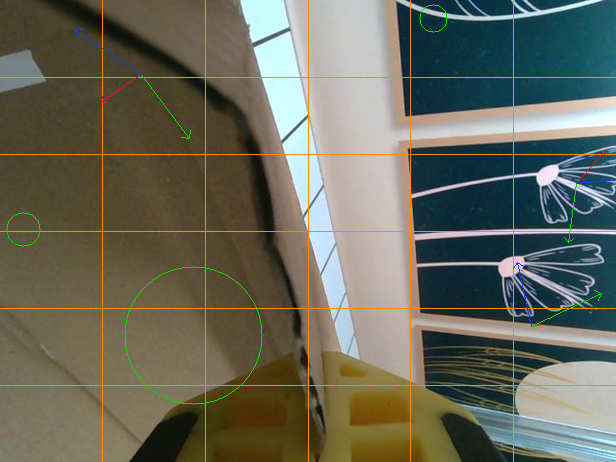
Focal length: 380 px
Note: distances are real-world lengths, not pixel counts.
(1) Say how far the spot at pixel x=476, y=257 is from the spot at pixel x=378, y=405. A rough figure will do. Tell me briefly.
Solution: Around 55cm.
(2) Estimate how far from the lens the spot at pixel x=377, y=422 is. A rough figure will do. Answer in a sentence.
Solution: It's roughly 7cm from the lens.
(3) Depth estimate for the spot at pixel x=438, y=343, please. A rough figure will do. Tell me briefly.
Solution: Looks like 69cm.
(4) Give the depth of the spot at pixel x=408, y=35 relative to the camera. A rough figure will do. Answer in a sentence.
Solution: It's 43cm away.
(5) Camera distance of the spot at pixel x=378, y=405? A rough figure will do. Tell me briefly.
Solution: Around 7cm.
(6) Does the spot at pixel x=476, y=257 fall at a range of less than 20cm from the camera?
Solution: Nope
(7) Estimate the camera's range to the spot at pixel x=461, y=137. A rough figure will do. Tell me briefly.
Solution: About 47cm from the camera.
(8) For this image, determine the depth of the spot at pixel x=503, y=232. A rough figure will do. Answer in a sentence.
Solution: It's roughly 52cm from the lens.
